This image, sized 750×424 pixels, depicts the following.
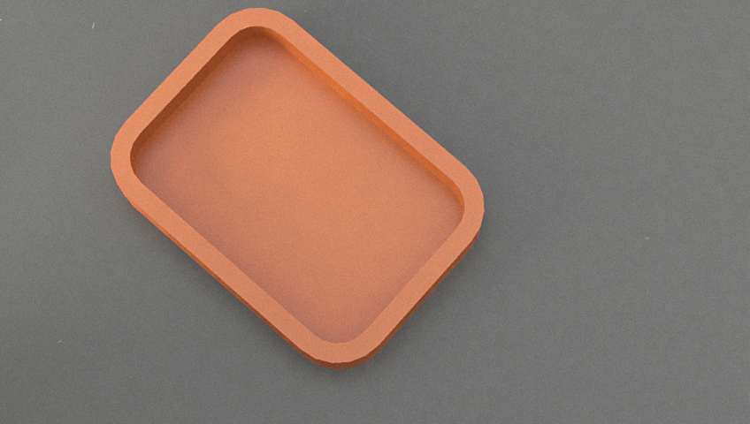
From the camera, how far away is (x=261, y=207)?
659 mm

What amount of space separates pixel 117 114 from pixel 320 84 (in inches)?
3.00

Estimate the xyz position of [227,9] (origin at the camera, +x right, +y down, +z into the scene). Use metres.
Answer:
(-0.055, -0.076, 0.679)

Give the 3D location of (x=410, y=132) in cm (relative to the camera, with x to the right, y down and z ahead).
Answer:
(1.3, -2.8, 65.1)

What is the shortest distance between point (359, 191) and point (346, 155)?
1.5cm

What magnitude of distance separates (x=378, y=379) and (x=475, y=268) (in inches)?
2.10

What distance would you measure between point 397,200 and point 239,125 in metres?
0.065

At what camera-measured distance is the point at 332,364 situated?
25.06 inches

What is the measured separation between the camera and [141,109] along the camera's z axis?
2.144ft

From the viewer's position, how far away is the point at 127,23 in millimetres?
678

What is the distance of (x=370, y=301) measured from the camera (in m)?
0.651

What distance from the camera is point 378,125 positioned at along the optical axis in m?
0.663

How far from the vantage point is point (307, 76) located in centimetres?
67.0

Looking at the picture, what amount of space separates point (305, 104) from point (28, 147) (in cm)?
10.3

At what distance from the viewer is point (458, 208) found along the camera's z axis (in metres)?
0.658

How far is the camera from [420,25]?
0.677 meters

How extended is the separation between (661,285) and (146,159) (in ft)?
0.635

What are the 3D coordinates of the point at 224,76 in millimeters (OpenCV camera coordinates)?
(-56, -50, 670)
